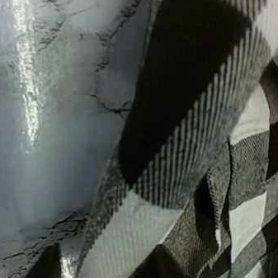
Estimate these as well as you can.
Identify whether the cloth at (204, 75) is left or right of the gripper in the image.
Right.
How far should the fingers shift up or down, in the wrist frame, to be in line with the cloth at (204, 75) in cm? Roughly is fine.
Up by 7 cm.
